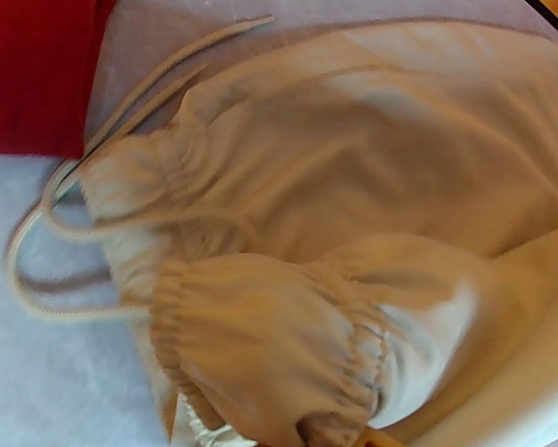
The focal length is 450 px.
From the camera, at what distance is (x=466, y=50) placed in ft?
0.976

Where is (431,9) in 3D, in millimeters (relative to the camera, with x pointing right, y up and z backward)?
(109, 156, -287)

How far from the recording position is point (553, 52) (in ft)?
1.152

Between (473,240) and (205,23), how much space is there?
214 millimetres

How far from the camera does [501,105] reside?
0.308 meters

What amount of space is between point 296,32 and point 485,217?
0.175 meters

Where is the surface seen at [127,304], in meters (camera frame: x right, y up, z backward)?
(-0.071, -0.037, -0.199)

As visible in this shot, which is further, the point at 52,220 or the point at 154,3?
the point at 154,3

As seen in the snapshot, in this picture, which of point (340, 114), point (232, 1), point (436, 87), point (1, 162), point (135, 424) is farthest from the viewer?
point (436, 87)

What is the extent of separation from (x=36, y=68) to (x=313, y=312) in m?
0.152

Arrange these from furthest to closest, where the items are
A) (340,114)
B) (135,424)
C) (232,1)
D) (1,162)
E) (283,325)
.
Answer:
(340,114)
(232,1)
(135,424)
(1,162)
(283,325)

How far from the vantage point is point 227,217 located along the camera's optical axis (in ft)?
0.722

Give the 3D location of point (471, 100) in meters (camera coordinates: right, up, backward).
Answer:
(0.139, 0.089, -0.296)

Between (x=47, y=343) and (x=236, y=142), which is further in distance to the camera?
(x=236, y=142)

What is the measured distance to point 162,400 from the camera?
20.1 cm

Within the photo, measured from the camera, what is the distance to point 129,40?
0.201 metres

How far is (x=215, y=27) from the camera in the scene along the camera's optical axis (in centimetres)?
22.1

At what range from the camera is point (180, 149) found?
0.695ft

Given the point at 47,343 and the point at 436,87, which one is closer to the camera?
the point at 47,343

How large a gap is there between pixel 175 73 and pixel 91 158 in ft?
0.194

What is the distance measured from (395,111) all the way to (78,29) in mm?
187

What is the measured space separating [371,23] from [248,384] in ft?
0.833

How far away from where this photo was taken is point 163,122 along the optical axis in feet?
0.685
